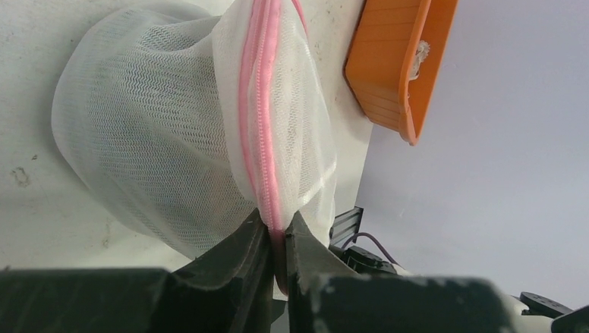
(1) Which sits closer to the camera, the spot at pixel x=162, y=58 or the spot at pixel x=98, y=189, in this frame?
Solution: The spot at pixel x=162, y=58
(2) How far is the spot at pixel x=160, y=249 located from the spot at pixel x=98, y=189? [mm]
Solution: About 109 mm
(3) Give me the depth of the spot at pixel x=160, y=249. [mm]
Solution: About 268 mm
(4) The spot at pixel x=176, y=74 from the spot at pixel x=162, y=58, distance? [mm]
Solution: About 11 mm
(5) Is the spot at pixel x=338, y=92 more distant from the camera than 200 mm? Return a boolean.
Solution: True
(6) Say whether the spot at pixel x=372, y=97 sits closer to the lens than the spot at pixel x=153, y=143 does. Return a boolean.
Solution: False
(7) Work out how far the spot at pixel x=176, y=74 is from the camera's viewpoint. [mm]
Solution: About 136 mm
